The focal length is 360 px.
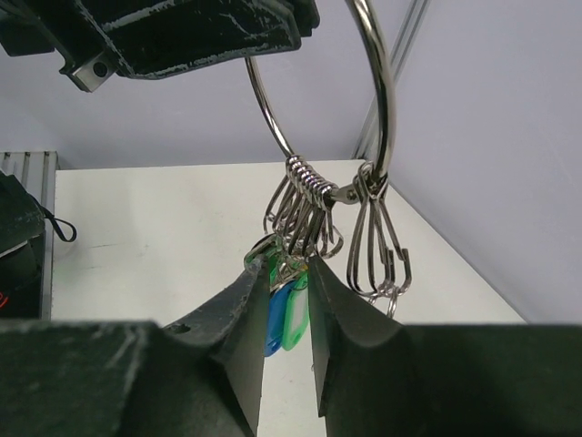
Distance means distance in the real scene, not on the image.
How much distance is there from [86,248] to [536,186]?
73.3 cm

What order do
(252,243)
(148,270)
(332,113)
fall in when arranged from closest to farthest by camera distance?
1. (148,270)
2. (252,243)
3. (332,113)

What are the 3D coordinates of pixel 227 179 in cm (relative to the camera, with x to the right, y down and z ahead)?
(-13.4, -8.5, 73.4)

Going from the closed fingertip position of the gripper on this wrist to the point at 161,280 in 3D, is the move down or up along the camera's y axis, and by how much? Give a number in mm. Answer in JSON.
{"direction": "down", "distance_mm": 67}

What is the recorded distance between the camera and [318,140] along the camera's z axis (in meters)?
0.927

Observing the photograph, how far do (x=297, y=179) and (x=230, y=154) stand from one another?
0.721 m

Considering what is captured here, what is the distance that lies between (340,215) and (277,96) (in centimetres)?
30.6

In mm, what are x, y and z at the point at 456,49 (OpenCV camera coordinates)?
(332, -346, 708)

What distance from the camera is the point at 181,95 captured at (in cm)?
70.4

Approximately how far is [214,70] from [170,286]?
1.436 feet

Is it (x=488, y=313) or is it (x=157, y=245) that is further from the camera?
(x=488, y=313)

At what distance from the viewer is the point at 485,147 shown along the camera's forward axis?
0.676 m

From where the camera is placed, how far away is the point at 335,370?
6.9cm

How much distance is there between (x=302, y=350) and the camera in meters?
0.469

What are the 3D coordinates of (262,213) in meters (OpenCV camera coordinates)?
(-0.057, -0.014, 0.675)

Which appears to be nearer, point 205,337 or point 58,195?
point 205,337

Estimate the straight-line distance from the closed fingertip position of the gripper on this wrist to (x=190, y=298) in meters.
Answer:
0.380

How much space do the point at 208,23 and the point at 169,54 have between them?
0.028m

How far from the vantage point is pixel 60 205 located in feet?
1.872

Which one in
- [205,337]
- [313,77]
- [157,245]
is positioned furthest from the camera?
[313,77]

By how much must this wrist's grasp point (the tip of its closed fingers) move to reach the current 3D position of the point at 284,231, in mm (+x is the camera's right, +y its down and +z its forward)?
(-2, -13, 13)

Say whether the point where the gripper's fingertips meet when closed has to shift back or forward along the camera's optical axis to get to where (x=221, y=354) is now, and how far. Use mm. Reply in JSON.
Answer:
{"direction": "back", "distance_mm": 95}

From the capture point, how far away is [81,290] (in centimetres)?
46.1

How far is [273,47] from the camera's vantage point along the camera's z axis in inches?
4.85

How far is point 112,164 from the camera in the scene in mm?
737

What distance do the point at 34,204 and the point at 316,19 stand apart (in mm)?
405

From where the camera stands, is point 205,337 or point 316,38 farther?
point 316,38
